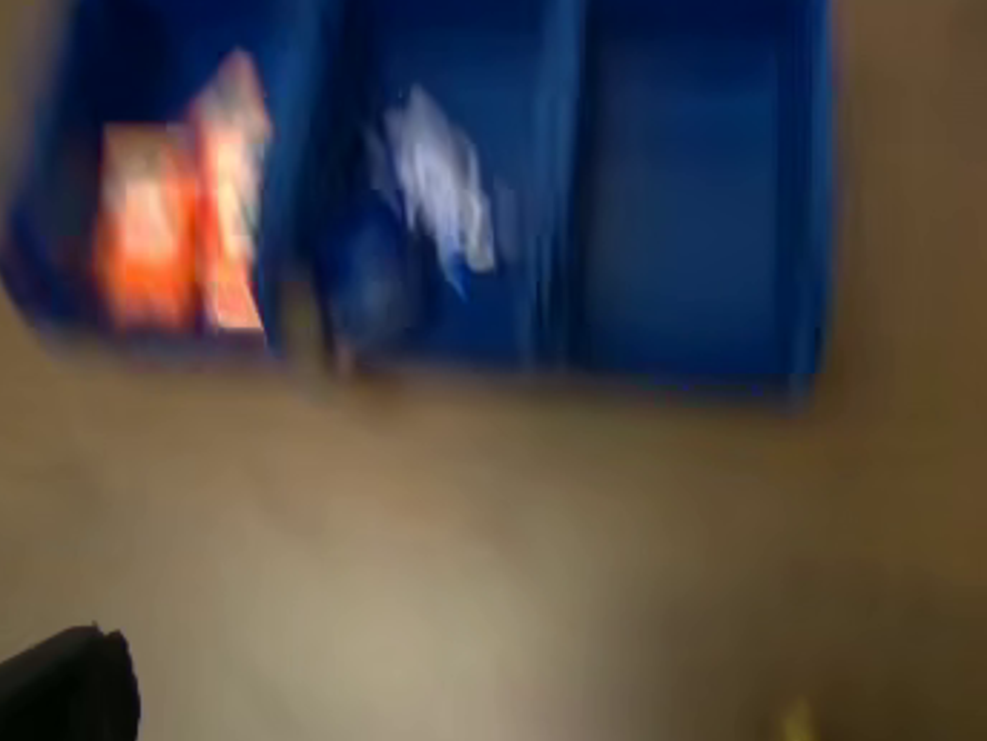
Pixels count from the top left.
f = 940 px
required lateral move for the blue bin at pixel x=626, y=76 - right
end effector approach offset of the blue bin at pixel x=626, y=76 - 0.36 meters
